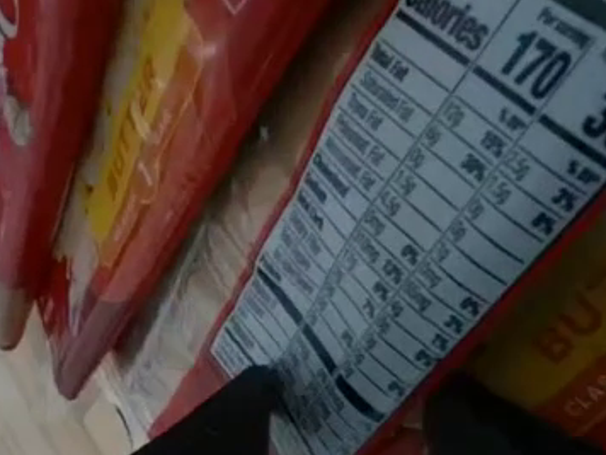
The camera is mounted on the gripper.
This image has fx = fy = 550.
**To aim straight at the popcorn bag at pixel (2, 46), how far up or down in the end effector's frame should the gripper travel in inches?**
up: 2.6

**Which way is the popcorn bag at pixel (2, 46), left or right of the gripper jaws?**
left

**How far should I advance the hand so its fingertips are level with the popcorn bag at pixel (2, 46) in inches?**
1.6

